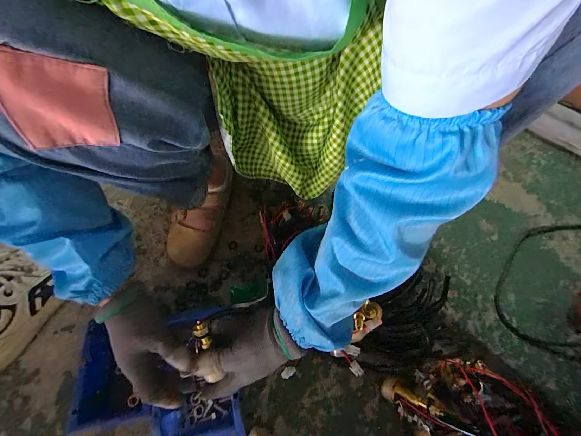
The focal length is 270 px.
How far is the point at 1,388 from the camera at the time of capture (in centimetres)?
42.2

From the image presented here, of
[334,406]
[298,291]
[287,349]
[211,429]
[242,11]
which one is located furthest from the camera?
[334,406]

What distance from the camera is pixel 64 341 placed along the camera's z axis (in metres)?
0.463

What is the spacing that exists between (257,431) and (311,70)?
19.28 inches

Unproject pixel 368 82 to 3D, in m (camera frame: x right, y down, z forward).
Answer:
(0.096, -0.167, 0.327)

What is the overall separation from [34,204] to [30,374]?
13.79 inches

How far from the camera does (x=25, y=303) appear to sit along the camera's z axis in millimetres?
425

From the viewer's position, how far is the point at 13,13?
0.463 feet

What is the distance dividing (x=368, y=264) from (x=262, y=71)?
24.5 centimetres

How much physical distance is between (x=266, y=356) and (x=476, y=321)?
0.439 metres

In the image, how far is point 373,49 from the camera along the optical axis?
0.301 metres

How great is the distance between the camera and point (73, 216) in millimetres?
301

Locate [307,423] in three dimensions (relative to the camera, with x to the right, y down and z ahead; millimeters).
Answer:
(27, 323, 416)

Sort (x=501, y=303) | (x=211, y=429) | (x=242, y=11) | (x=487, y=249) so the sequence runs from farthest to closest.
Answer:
(x=487, y=249) > (x=501, y=303) > (x=211, y=429) > (x=242, y=11)

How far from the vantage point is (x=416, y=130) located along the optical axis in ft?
0.584

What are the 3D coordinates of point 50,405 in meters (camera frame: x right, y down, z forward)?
(-0.374, 0.292, 0.414)

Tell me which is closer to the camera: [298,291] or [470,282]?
[298,291]

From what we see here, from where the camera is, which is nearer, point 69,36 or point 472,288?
point 69,36

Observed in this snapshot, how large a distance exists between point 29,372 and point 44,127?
19.02 inches

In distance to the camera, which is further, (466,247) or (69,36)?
(466,247)

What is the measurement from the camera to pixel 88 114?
179 millimetres

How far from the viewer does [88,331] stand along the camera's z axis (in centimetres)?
40.2

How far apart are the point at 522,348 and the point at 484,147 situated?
19.76 inches
